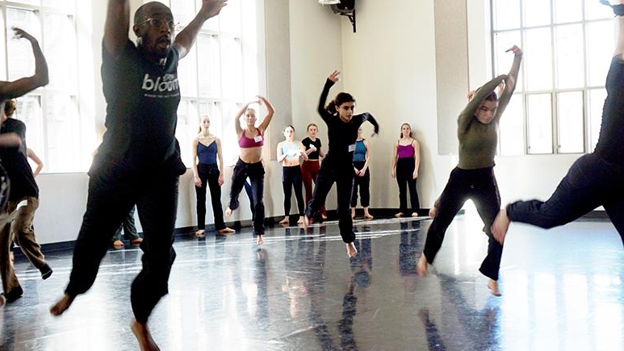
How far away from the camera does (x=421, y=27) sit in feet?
42.1

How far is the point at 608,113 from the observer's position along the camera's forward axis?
321 cm

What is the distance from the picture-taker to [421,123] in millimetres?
12865

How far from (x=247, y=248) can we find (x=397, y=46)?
5.63 metres

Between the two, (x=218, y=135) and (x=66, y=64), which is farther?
(x=218, y=135)

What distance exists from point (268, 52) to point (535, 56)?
3811 millimetres

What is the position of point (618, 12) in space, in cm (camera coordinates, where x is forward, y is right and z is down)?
(325, 118, -63)

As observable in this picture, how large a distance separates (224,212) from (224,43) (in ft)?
7.64

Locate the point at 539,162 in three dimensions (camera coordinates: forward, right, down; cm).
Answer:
(1187, 319, -18)

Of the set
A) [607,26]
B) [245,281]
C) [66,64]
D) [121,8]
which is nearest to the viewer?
[121,8]

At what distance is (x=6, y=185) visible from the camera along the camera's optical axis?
4155 millimetres

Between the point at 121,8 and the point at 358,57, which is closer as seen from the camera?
the point at 121,8

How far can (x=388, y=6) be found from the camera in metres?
13.1

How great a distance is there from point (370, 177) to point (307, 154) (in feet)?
5.32

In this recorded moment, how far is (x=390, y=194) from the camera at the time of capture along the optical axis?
13212 millimetres

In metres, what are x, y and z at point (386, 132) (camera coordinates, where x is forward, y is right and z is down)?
(13.29, 1.16, -0.66)

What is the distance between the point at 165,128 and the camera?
10.9ft

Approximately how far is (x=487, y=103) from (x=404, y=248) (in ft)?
9.67

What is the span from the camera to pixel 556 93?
11.9m

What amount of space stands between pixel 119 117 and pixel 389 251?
485 cm

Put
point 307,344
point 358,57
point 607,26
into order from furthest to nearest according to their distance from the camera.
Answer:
point 358,57 > point 607,26 > point 307,344

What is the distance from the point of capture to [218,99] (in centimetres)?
1172

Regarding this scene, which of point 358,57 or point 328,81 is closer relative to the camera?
point 328,81
